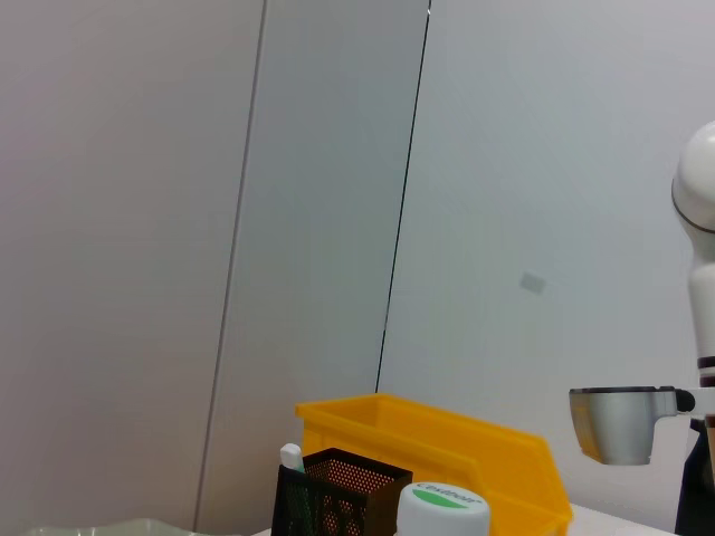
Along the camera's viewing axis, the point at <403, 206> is 97 cm out.
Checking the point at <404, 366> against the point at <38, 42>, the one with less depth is the point at <38, 42>.
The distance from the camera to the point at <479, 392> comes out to 92 cm.
